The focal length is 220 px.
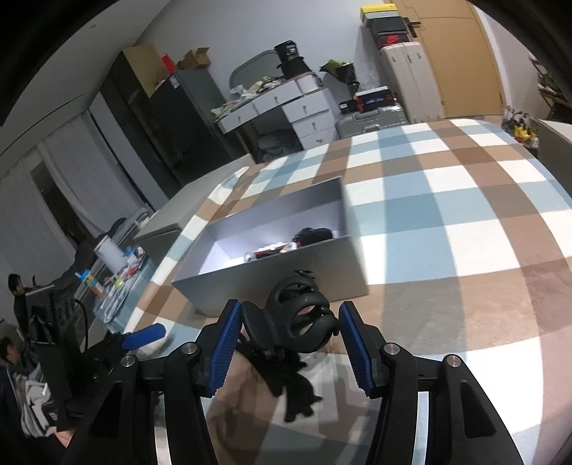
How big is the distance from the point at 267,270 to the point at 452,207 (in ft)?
0.662

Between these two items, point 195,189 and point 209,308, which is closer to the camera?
point 209,308

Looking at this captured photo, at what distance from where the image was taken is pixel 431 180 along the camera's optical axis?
237 millimetres

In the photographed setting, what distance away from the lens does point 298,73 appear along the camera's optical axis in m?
1.275

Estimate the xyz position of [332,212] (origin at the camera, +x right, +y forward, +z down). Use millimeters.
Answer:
(44, 233, -38)

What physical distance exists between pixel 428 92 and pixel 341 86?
2.593 ft

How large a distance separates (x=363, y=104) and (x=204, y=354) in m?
1.468

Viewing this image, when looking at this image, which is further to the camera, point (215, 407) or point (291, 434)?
point (215, 407)

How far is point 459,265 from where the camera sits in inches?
5.64

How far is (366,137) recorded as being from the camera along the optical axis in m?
0.449

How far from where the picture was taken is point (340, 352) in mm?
145

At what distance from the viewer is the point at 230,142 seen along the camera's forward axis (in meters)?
1.882

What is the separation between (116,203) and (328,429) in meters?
3.590

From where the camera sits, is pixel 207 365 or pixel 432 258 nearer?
pixel 207 365

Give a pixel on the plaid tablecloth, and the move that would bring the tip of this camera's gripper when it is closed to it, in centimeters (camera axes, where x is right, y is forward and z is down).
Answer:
[447, 222], offset (15.5, 5.1, -6.2)

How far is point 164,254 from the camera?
64.0 centimetres

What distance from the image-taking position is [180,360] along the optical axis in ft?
0.208

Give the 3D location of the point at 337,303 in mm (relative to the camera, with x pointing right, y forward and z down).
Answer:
(38, 178, 47)

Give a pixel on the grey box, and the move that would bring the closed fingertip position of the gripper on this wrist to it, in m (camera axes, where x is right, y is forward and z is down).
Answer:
(238, 287), offset (-0.047, 0.056, -0.003)
